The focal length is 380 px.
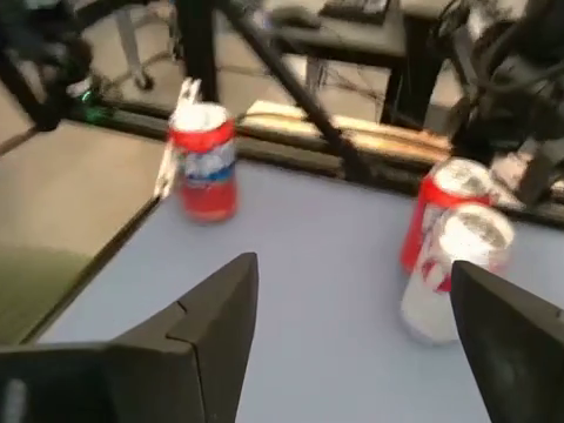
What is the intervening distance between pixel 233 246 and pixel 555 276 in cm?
36.4

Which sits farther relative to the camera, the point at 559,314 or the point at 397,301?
the point at 397,301

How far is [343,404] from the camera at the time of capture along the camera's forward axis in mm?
302

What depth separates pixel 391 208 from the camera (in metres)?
0.48

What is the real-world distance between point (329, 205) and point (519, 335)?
0.42 m

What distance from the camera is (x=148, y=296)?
0.38 m

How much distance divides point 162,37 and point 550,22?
3.40 meters

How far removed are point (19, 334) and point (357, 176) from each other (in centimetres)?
39.5

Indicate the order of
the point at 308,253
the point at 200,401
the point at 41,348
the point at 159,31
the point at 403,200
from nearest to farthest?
the point at 41,348 < the point at 200,401 < the point at 308,253 < the point at 403,200 < the point at 159,31

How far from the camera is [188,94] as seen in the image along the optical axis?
0.50 m

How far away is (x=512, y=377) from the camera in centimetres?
7.2

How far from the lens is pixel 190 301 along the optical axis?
76 mm

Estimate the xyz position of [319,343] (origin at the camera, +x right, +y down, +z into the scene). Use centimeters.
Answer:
(3.4, 12.0, 34.2)

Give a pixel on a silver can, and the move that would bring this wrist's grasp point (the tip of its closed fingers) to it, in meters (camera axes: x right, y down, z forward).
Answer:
(449, 248), offset (0.106, 0.009, 0.173)

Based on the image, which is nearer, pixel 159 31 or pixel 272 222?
pixel 272 222

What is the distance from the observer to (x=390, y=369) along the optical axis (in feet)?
1.06

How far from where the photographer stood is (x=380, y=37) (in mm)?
815

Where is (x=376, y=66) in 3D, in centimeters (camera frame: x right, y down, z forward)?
(20.5, -31.3, 80.3)
